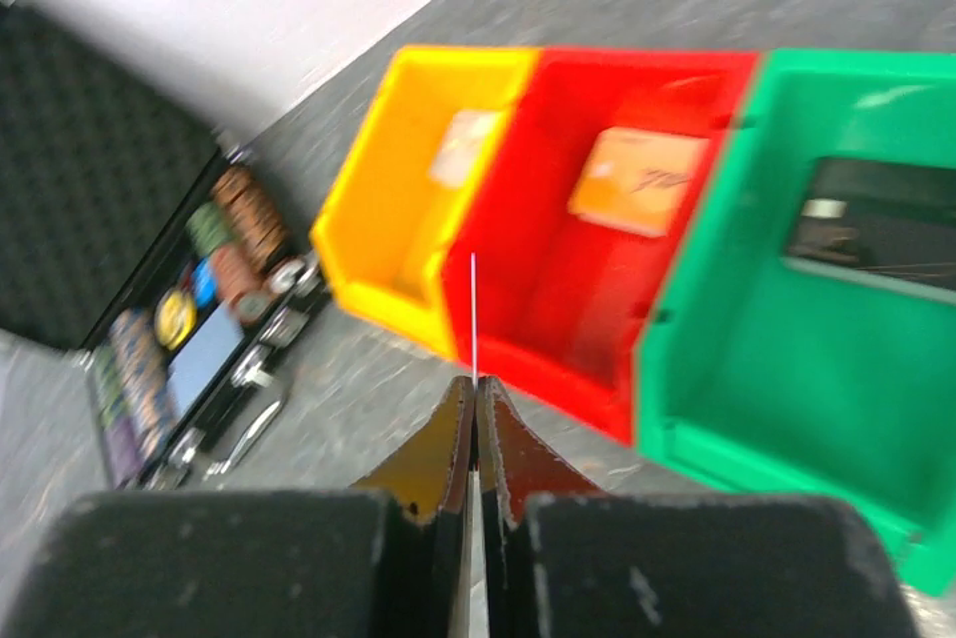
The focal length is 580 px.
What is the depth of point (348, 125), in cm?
53.2
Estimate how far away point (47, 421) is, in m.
0.715
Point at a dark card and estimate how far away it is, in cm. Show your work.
Location: (914, 229)
Edges: (902, 291), (926, 168)
Apparent size = sqrt((926 - 902)^2 + (291 - 168)^2) = 125 px
True size ≈ 5.6 cm
Depth = focal length * true size / apparent size = 580 * 5.6 / 125 = 26.0 cm
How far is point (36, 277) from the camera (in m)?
0.566
